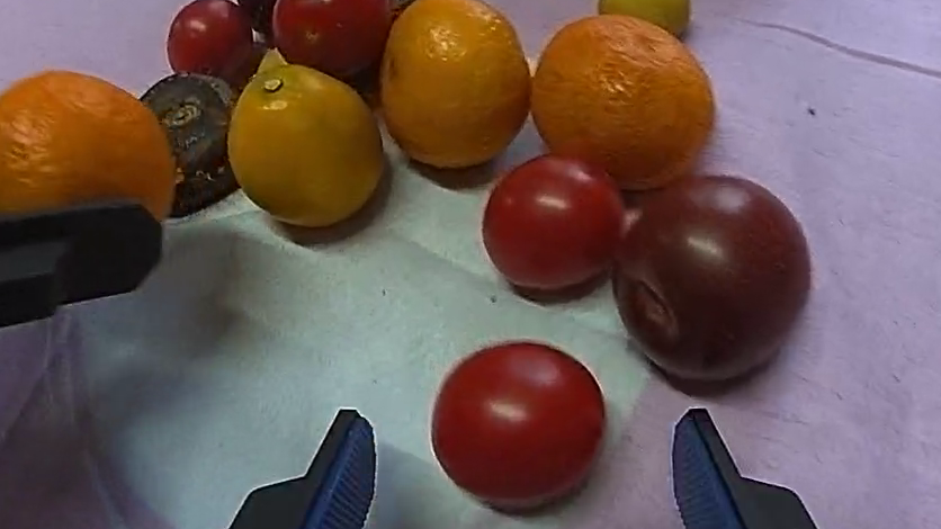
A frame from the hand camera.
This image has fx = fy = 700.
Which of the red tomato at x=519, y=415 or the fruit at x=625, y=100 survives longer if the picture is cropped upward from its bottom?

the fruit

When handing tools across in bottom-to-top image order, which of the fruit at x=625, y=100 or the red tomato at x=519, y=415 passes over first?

the red tomato

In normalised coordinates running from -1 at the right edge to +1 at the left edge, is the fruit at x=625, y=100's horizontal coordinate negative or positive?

negative

